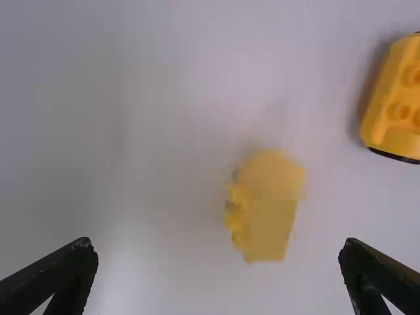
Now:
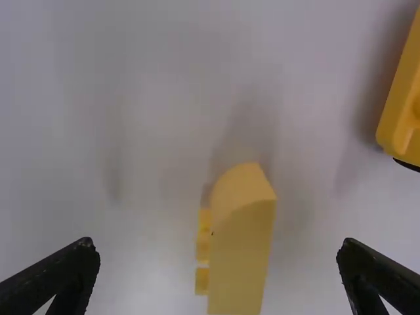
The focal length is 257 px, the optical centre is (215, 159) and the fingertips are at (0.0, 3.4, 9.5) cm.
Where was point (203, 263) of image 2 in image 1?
[236, 228]
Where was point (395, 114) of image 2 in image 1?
[374, 116]
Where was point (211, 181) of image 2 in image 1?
[238, 166]
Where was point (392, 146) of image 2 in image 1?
[371, 139]
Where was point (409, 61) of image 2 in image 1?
[385, 80]
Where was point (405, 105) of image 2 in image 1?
[382, 110]
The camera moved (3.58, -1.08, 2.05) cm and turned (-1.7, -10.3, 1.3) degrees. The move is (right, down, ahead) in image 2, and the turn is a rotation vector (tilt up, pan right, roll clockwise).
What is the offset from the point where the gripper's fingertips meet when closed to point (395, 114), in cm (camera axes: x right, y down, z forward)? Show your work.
In image 1: (374, 116)
Lens distortion: small
Corrected for the turn = (374, 116) rotated by (1.7, 10.3, -1.3) degrees = (447, 97)
Parallax in x = 447 - 395 = 52 px
Pixels from centre = 447 - 215 = 232 px
Depth = (focal length * move right - pixels from centre * move ahead) / parallax = (257 * 3.58 - 232 * 2.05) / 52 = (920.06 - 475.6) / 52 = 444.46 / 52 = 8.5 cm
Right of the camera = (x - centre x) * depth / focal length = (395 - 215) * 8.5 / 257 = 6.0 cm
Down from the camera = (y - centre y) * depth / focal length = (114 - 159) * 8.5 / 257 = -1.5 cm
Offset = (right, down, depth) - fingertips = (6.0, -1.5, 8.5) - (0.0, 3.4, 9.5) = (6.0, -4.9, -1.0) cm
Would the fingertips close on that exact spot? no
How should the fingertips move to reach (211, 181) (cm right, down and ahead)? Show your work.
In image 1: (238, 166)
Lens distortion: small
Corrected for the turn = (238, 166) rotated by (1.7, 10.3, -1.3) degrees = (286, 157)
Parallax in x = 286 - 211 = 75 px
Pixels from centre = 286 - 215 = 71 px
Depth = (focal length * move right - pixels from centre * move ahead) / parallax = (257 * 3.58 - 71 * 2.05) / 75 = (920.06 - 145.55) / 75 = 774.51 / 75 = 10.3 cm
Right of the camera = (x - centre x) * depth / focal length = (211 - 215) * 10.3 / 257 = -0.2 cm
Down from the camera = (y - centre y) * depth / focal length = (181 - 159) * 10.3 / 257 = 0.9 cm
Offset = (right, down, depth) - fingertips = (-0.2, 0.9, 10.3) - (0.0, 3.4, 9.5) = (-0.2, -2.5, 0.8) cm
Would the fingertips close on that exact spot? no
